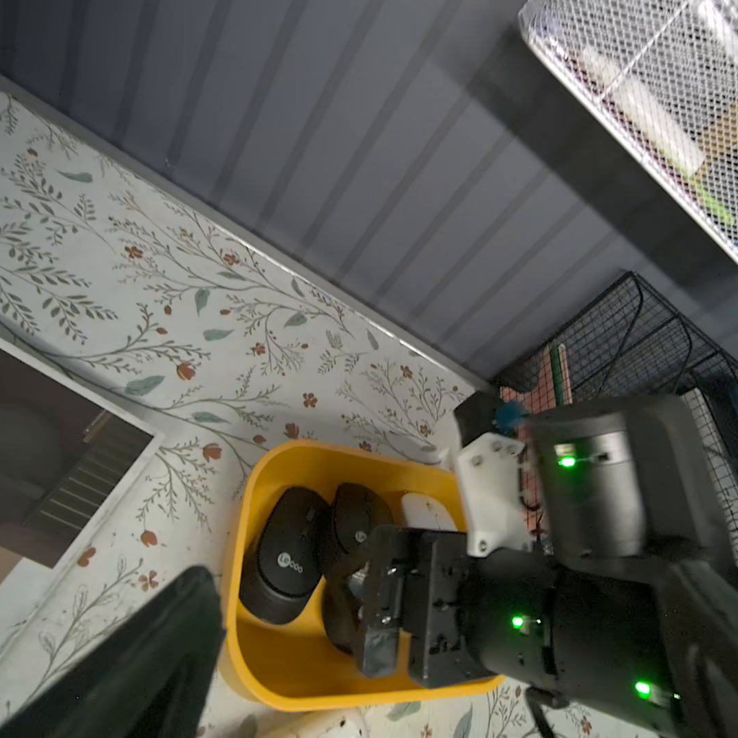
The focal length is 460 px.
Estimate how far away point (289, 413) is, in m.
0.45
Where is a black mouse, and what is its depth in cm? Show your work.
Pixel: (280, 570)
Edge pixels: (257, 538), (320, 575)
Size in pixels = √((320 − 257)² + (575 − 538)²) = 73 px
True size ≈ 5.5 cm
Distance from the camera = focal length × true size ÷ size in pixels = 460 × 5.5 ÷ 73 = 34.7 cm
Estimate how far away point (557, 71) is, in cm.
33.1
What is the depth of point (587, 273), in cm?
58.2
